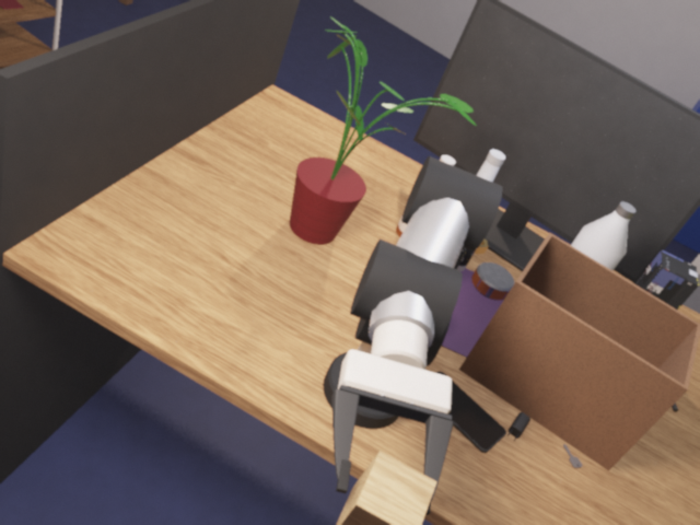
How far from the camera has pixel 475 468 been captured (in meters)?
1.137

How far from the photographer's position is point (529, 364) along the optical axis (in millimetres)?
1214

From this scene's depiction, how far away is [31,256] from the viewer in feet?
3.796

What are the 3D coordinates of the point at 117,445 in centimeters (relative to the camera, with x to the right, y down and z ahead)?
(-56.0, 44.1, 175.1)

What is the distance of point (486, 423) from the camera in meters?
1.206

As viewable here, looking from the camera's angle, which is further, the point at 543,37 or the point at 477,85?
the point at 477,85

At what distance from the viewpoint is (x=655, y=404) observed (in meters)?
1.132

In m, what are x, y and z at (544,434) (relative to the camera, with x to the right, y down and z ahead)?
(0.332, 0.295, 1.244)

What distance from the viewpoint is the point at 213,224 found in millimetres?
1367

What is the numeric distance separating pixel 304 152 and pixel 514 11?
0.544 metres

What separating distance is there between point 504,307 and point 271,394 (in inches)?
15.82

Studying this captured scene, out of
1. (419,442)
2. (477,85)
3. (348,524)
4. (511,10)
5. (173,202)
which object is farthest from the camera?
(477,85)

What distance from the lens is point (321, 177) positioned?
1.376 meters

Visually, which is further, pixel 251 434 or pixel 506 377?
pixel 251 434

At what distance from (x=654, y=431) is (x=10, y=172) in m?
1.184

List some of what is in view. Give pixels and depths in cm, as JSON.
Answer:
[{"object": "monitor", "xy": [564, 138], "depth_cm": 151.2}, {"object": "phone", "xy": [474, 420], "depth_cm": 120.2}, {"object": "charger", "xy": [518, 426], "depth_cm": 121.2}, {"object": "can", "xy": [492, 281], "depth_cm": 146.8}]

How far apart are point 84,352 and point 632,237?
1.223m

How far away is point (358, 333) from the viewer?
1.048 metres
